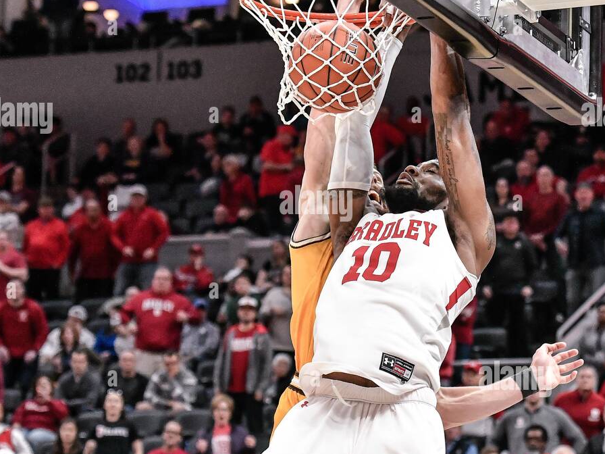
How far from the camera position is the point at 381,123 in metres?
12.4

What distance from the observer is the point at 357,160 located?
179 inches

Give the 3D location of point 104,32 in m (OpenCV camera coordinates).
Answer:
(-2.45, -2.41, 15.52)

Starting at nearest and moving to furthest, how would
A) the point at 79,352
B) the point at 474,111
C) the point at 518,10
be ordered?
the point at 518,10
the point at 79,352
the point at 474,111

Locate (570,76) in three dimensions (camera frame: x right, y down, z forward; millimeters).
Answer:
(973, -549, 4521)

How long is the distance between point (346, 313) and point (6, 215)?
8.79 meters

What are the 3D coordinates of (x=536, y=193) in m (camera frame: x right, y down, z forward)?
(2.05, -0.29, 10.89)

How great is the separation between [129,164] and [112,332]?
2.84 meters

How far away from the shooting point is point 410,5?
3.78m

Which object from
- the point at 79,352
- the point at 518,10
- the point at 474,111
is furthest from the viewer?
the point at 474,111

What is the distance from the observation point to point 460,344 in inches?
398

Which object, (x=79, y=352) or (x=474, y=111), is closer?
(x=79, y=352)

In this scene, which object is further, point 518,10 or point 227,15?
point 227,15

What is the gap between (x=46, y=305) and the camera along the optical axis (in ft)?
39.5

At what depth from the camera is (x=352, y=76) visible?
4412mm

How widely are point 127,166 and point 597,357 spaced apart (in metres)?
5.99

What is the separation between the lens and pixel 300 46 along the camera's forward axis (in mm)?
4513

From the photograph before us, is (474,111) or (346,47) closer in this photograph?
(346,47)

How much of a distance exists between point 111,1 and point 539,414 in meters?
9.64

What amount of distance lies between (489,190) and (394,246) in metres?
7.03

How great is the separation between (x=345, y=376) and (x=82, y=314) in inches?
284

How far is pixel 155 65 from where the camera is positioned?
15.2 m

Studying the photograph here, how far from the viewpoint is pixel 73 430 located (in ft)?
31.7
